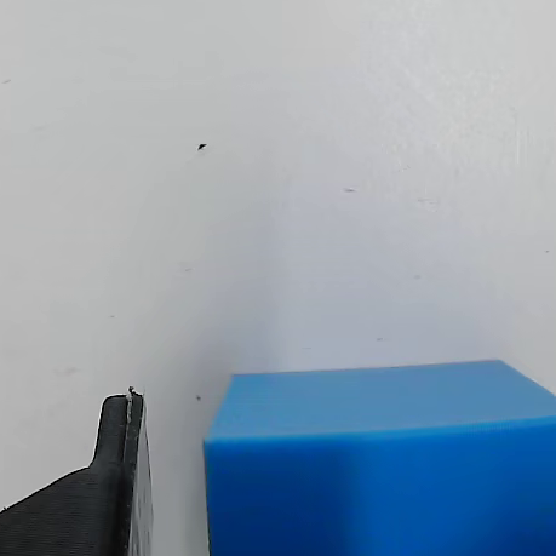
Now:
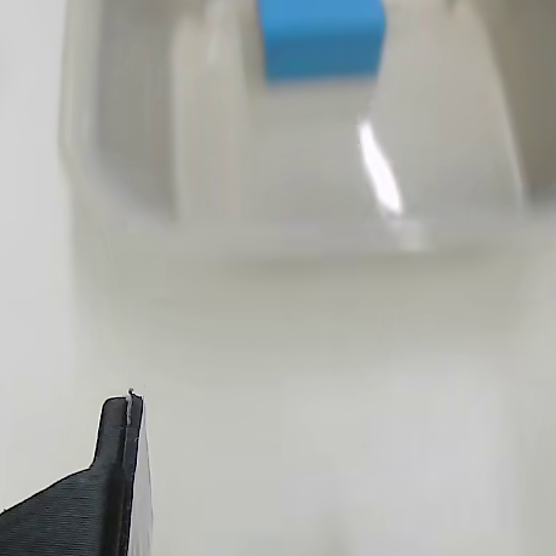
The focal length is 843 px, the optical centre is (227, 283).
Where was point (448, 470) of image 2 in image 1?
out of view
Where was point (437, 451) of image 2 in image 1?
out of view
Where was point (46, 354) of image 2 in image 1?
out of view
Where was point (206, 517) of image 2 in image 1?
out of view
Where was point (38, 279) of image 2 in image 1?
out of view
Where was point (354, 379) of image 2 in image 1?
out of view
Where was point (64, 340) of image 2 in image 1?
out of view
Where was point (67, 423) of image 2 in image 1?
out of view
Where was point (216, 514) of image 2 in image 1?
out of view
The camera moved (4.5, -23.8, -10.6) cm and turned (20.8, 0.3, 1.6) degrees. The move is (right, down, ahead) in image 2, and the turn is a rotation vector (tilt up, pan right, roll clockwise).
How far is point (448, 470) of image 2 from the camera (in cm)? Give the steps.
Match in image 1: out of view, so can't triangulate
Depth ≈ 29.8 cm
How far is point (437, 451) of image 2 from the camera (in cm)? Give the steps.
Match in image 1: out of view, so can't triangulate
Depth ≈ 30.0 cm
